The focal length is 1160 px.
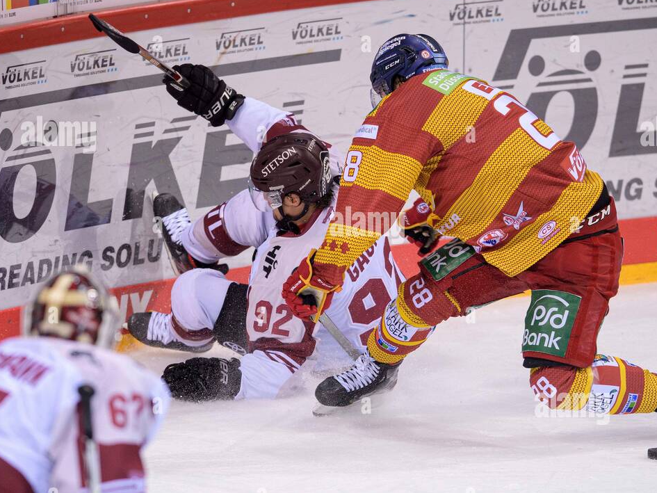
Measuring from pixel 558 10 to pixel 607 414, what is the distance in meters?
2.62

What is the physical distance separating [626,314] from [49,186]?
282 cm

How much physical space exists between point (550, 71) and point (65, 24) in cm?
248

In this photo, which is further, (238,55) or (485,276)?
(238,55)

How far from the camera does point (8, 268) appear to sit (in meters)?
4.98

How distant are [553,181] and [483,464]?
945 millimetres

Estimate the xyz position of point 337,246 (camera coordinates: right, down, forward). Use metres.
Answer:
(0.03, 0.00, 3.71)

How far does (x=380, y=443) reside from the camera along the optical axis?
4.00 m

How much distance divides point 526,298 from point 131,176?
85.6 inches

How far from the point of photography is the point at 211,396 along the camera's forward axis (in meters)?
4.46

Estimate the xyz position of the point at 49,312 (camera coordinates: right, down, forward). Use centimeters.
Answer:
(-50, 12, 208)

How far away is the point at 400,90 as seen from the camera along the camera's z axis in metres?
3.80

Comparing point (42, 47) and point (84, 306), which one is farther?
point (42, 47)

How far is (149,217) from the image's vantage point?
539cm

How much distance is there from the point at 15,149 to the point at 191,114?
2.78 ft

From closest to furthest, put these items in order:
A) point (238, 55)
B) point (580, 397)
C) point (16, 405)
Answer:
point (16, 405) < point (580, 397) < point (238, 55)

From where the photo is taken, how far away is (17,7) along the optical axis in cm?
513

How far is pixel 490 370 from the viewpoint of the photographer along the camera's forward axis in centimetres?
496

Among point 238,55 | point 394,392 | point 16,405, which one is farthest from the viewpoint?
point 238,55

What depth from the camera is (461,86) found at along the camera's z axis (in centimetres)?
381

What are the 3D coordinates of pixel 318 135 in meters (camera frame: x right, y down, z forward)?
(-0.05, -0.55, 5.78)

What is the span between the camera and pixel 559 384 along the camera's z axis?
3.70 m

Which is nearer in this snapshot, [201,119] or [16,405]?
[16,405]
